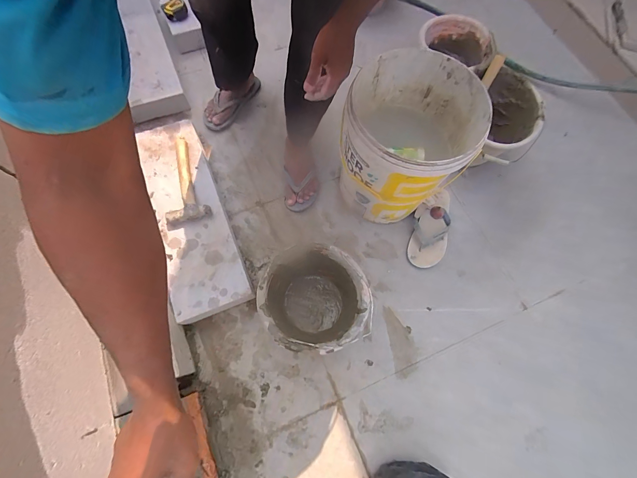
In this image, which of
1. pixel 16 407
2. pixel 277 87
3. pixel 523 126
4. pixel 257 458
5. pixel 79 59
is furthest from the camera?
pixel 277 87

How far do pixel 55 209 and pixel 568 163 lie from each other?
1.404 m

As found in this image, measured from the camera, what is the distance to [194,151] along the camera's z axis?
0.877 meters

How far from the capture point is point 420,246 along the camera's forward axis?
879 millimetres

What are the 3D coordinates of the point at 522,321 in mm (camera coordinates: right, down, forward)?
(575, 232, 834)

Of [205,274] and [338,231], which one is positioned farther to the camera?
[338,231]

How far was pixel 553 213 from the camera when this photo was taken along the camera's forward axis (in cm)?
100.8

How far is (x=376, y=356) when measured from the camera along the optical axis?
795mm

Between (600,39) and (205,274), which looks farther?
(600,39)

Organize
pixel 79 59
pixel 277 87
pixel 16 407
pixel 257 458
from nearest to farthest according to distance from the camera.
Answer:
pixel 79 59 < pixel 16 407 < pixel 257 458 < pixel 277 87

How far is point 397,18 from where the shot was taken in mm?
1000

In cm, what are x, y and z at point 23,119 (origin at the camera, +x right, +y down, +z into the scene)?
(-18.3, -7.4, 18.3)

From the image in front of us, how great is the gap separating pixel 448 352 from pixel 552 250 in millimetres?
508

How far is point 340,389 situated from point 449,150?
2.225ft

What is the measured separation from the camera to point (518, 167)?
3.489 ft

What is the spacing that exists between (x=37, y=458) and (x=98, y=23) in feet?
1.393

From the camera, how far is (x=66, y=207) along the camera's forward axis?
221mm

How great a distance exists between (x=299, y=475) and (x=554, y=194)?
1.180 meters

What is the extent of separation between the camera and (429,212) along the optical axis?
0.908 m

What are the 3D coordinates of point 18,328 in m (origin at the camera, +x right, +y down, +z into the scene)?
(-0.353, 0.105, 0.347)

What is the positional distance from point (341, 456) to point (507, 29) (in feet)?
5.576

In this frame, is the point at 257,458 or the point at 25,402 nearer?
the point at 25,402

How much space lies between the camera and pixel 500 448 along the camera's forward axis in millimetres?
732
